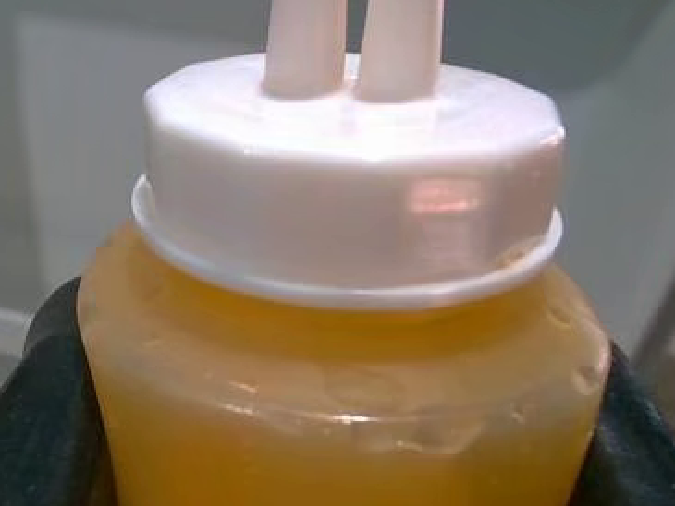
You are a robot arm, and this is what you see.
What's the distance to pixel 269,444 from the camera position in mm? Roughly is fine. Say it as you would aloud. fifty-six millimetres
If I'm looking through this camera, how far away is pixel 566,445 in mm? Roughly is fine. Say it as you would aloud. sixty-three millimetres
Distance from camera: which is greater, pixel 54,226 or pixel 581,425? pixel 54,226
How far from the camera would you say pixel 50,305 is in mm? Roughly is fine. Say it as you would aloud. seventy-four millimetres
